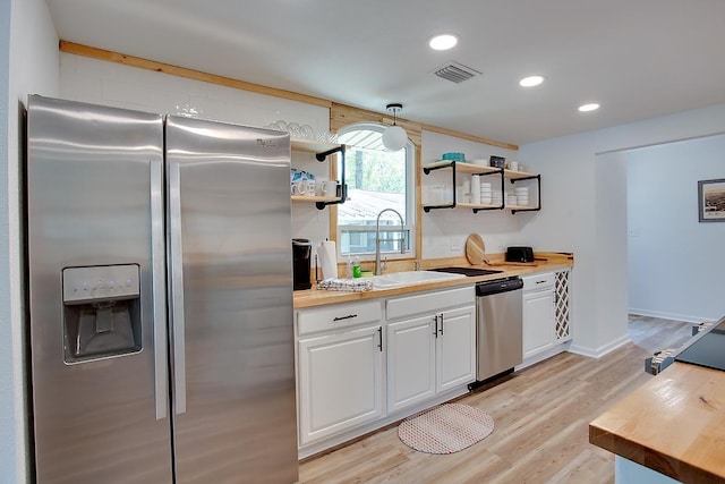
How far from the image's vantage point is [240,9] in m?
1.65

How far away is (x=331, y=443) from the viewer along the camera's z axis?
2.27 m

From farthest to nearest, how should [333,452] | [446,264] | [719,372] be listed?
[446,264], [333,452], [719,372]

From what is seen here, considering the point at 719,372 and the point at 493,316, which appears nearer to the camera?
the point at 719,372

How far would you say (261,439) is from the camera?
5.74ft

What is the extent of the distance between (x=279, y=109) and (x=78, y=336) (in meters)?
1.83

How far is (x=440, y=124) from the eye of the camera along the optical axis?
345cm

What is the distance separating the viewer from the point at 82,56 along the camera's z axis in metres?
1.96

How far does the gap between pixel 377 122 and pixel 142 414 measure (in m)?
2.56

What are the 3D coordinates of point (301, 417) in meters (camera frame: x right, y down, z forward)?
(-0.33, 0.96, 2.04)

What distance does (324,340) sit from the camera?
6.94 ft

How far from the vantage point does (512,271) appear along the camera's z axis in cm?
330

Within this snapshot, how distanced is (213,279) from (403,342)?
1.36 metres

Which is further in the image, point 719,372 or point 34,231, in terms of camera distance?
point 34,231

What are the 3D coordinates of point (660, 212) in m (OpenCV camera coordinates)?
(4.04, -0.40, 5.04)

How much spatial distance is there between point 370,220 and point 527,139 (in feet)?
7.28

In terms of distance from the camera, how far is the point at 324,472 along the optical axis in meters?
2.05

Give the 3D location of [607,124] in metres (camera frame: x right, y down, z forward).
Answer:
(2.34, -1.12, 3.55)

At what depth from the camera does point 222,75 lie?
2.33 meters

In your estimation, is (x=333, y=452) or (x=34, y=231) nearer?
(x=34, y=231)

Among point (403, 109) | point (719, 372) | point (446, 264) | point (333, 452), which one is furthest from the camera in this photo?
point (446, 264)

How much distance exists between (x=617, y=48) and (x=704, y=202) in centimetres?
391

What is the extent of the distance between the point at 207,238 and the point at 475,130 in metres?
2.98
